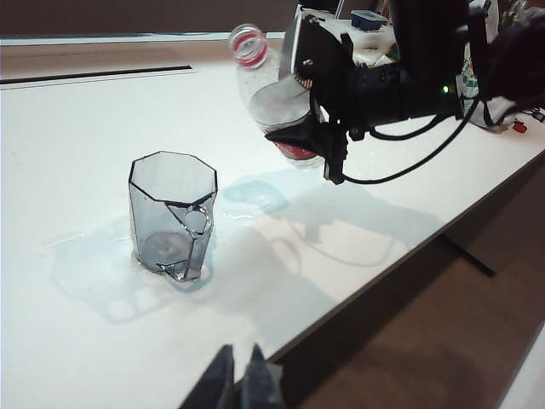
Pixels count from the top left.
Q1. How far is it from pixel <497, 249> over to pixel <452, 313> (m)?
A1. ~0.35 m

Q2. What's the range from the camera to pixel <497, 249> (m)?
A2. ~1.55 m

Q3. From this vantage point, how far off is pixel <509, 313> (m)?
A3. ~1.50 m

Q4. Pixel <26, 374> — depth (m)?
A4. ~0.29 m

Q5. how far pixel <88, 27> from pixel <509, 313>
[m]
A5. ~1.65 m

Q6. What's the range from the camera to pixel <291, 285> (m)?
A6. ~0.43 m

